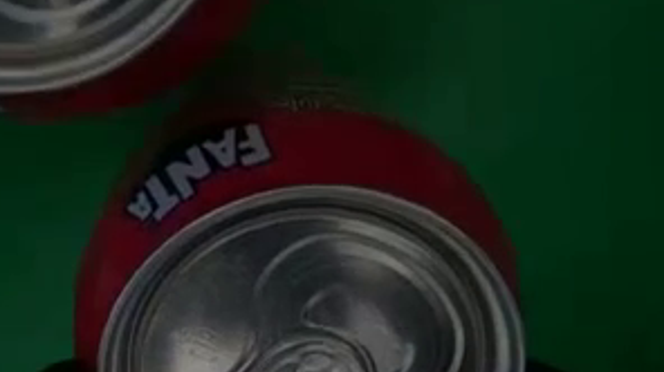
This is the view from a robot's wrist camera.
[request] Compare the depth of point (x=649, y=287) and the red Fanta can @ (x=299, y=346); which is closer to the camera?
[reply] Comparing how far point (x=649, y=287) and the red Fanta can @ (x=299, y=346) are from the camera, the nearer is the red Fanta can @ (x=299, y=346).
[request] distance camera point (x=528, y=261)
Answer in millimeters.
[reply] The camera is separated from point (x=528, y=261) by 224 mm.
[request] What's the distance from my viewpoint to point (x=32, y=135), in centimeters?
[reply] In this image, the depth of point (x=32, y=135) is roughly 19.3 cm.
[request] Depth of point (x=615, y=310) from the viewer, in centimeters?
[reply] Looking through the camera, point (x=615, y=310) is about 23.3 cm away.
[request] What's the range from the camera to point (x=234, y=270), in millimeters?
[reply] The depth of point (x=234, y=270) is 88 mm.
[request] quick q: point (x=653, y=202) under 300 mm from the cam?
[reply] yep
